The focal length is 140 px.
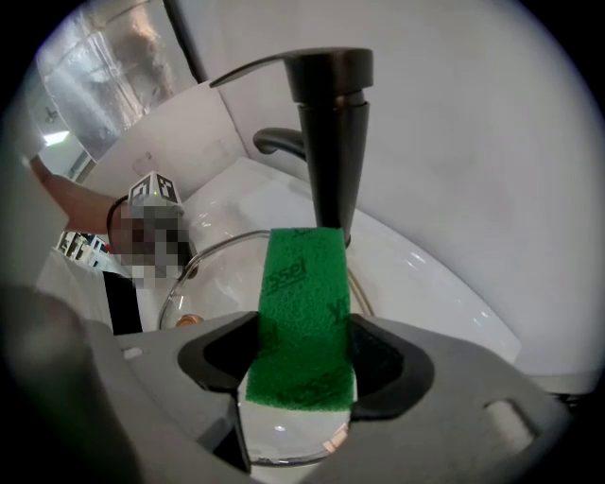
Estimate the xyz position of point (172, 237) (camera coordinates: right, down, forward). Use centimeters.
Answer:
(-22.5, -0.8, 19.5)

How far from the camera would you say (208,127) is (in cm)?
27.3

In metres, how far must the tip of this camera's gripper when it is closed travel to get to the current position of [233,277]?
0.137

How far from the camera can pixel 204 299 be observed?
0.669 ft

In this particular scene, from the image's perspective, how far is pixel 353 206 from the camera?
0.386ft

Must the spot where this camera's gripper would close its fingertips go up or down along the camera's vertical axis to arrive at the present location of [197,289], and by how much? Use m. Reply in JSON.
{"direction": "down", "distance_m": 0.031}

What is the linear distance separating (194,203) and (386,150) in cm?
40.1

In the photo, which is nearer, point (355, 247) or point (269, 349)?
point (269, 349)

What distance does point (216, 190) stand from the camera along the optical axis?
305 millimetres

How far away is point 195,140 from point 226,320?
0.440m

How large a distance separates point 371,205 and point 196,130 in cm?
44.4

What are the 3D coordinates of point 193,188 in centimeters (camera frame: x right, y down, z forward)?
(-31.6, -15.4, 33.7)

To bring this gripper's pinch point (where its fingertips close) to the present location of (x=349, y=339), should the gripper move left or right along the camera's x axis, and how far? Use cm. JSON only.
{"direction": "right", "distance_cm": 3.6}

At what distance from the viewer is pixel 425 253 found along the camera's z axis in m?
0.147

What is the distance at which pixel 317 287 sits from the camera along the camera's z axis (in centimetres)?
9.6

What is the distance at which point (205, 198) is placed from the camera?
11.80 inches

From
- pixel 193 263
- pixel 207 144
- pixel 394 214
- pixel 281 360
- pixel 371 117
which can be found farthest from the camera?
pixel 207 144

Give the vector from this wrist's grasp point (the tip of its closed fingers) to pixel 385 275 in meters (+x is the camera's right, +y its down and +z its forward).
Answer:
(0.102, -0.014, 0.045)

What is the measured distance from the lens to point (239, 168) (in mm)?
321

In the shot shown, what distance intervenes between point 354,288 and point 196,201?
390 millimetres

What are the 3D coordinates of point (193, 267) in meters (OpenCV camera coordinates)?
(-0.175, 0.041, 0.193)

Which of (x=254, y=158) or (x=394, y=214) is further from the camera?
(x=254, y=158)

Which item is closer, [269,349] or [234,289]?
[269,349]

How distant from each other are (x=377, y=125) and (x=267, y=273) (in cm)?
16.8

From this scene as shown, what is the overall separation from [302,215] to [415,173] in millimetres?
155

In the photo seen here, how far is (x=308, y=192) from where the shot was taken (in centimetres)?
23.0

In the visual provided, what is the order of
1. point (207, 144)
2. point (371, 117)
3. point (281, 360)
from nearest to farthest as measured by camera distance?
point (281, 360)
point (371, 117)
point (207, 144)
